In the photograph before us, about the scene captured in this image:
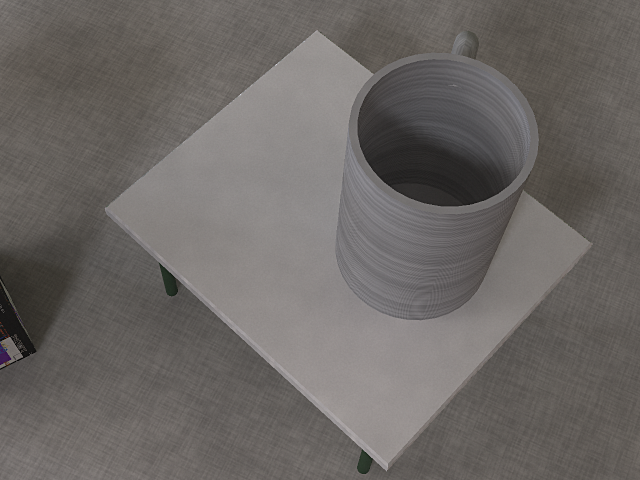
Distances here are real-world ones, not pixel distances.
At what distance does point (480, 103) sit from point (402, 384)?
0.121m

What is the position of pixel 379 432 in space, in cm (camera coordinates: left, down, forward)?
(-2.4, 7.9, 41.7)

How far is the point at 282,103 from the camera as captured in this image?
0.487m

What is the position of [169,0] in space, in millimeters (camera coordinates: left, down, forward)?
(92, -147, 625)

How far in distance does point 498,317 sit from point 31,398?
23.7cm

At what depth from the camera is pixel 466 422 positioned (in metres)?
0.513

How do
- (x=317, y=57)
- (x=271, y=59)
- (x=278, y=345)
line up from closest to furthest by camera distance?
(x=278, y=345), (x=317, y=57), (x=271, y=59)

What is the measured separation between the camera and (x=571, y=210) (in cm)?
57.0

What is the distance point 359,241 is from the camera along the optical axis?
40.1cm

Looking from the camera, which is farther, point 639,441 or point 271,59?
point 271,59

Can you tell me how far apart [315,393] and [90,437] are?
0.463ft

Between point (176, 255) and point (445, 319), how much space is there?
121mm

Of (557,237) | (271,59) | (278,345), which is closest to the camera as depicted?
(278,345)

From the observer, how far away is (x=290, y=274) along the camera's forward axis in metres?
0.447

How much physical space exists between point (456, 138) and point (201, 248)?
12.2 centimetres

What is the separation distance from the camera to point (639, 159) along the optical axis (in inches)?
23.09

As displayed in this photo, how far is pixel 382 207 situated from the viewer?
36.4cm

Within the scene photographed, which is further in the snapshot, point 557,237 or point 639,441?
point 639,441

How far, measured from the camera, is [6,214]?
556 millimetres

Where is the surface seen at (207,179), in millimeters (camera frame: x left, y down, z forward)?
(52, -28, 467)

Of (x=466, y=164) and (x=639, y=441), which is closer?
(x=466, y=164)

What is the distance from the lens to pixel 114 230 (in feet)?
1.818

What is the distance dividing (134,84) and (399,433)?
28.5cm
